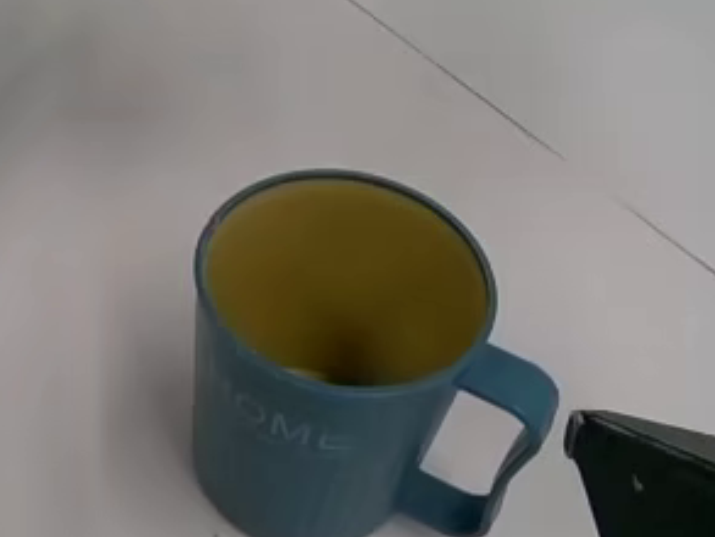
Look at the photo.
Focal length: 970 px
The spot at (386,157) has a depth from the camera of 45 centimetres.
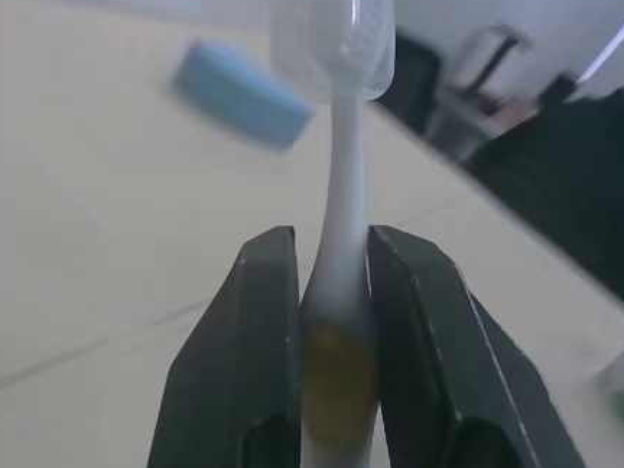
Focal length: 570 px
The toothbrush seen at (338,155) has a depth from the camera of 11 centimetres.
